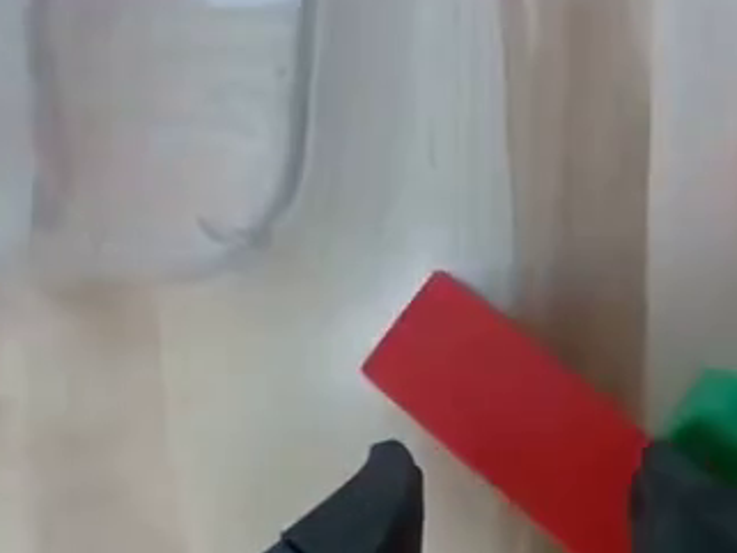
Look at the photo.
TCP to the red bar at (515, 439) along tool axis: 0.6 in
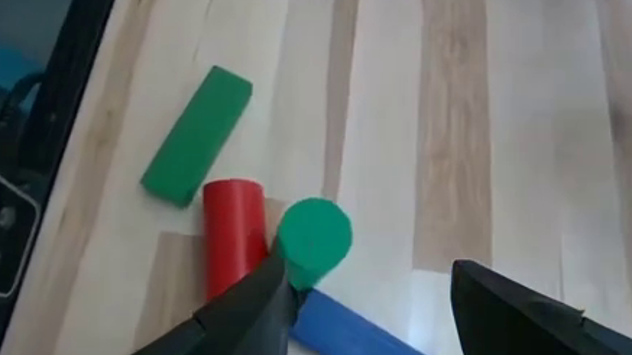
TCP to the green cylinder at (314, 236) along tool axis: 2.8 in
